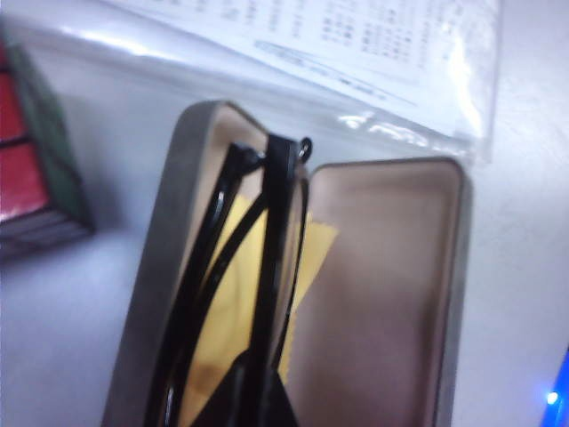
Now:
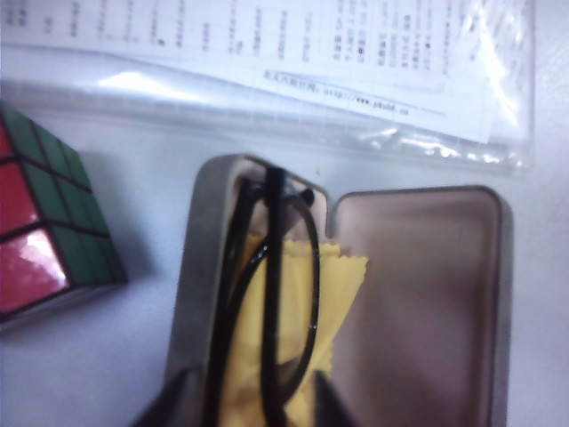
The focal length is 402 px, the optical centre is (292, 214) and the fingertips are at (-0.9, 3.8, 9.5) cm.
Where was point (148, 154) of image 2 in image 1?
[128, 106]
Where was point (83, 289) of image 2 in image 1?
[60, 215]
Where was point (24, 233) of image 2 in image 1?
[13, 145]
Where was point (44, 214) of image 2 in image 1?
[31, 131]
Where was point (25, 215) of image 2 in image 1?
[14, 128]
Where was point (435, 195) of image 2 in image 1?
[405, 166]
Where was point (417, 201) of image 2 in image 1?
[387, 172]
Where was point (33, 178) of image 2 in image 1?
[24, 95]
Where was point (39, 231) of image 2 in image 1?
[26, 146]
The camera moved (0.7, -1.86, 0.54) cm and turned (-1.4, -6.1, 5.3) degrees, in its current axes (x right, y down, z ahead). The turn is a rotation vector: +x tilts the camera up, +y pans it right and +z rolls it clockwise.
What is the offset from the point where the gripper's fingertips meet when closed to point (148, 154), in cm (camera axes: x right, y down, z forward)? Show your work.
Match in image 1: (128, 106)
Lens distortion: small
Corrected for the turn = (128, 106) rotated by (1.4, 6.1, -5.3) degrees = (166, 113)
Shift in y = 113 - 154 = -41 px
Pixels from centre = 113 - 214 = -101 px
Depth = (focal length × move down - pixels from centre × move ahead) / shift = (402 × (-1.86) - (-101) × 0.54) / (-41) = (-747.72 - (-54.54)) / (-41) = -693.18 / (-41) = 16.9 cm
Right of the camera = (x - centre x) × depth / focal length = (148 - 292) × 16.9 / 402 = -6.1 cm
Down from the camera = (y - centre y) × depth / focal length = (154 - 214) × 16.9 / 402 = -2.5 cm
From the fingertips = (right, down, depth) - fingertips = (-6.1, -2.5, 16.9) - (-0.9, 3.8, 9.5) = (-5.2, -6.3, 7.4) cm
Between the fingers? no
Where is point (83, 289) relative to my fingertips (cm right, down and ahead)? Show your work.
Match in image 1: (60, 215)
Lens distortion: small
Corrected for the turn = (60, 215) rotated by (1.4, 6.1, -5.3) degrees = (115, 224)
Shift in y = 224 - 289 = -65 px
Pixels from centre = 224 - 214 = 10 px
Depth = (focal length × move down - pixels from centre × move ahead) / shift = (402 × (-1.86) - 10 × 0.54) / (-65) = (-747.72 - 5.4) / (-65) = -753.12 / (-65) = 11.6 cm
Right of the camera = (x - centre x) × depth / focal length = (83 - 292) × 11.6 / 402 = -6.0 cm
Down from the camera = (y - centre y) × depth / focal length = (289 - 214) × 11.6 / 402 = 2.2 cm
From the fingertips = (right, down, depth) - fingertips = (-6.0, 2.2, 11.6) - (-0.9, 3.8, 9.5) = (-5.1, -1.6, 2.1) cm
Between the fingers? no
